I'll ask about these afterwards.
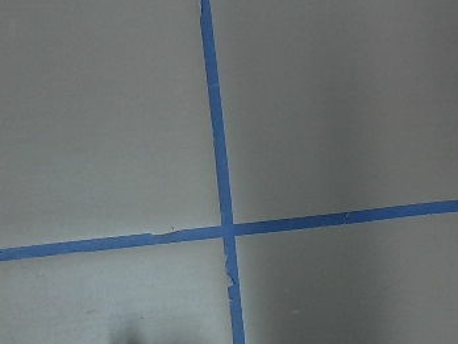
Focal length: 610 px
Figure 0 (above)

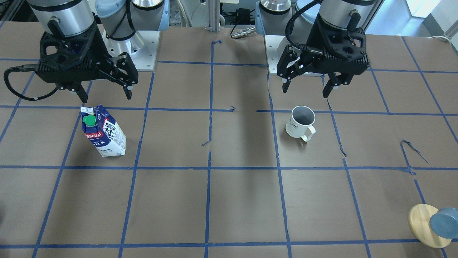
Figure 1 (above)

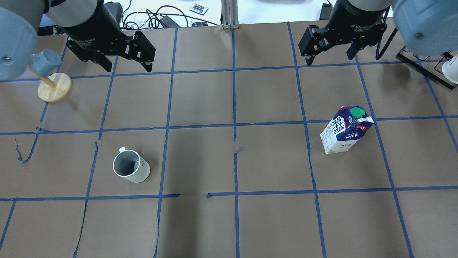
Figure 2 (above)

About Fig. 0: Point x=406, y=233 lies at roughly 506mm from the camera.
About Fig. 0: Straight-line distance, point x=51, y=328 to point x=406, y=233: 307mm.
